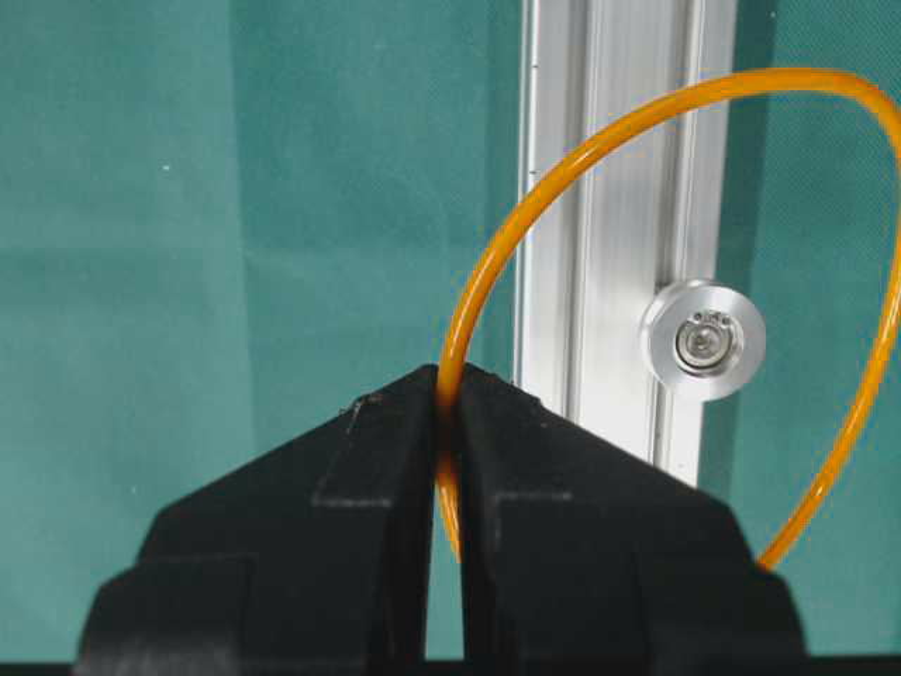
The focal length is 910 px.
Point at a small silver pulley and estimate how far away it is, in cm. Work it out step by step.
Pixel: (701, 330)
Edge pixels: (641, 340), (765, 340)
Size in the image = 765 − 641 = 124 px
Actual size ≈ 3.3 cm
Depth = focal length × actual size / size in the image = 910 × 3.3 / 124 = 24.2 cm
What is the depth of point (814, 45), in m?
0.293
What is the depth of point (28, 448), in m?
0.322
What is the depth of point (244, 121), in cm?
29.2
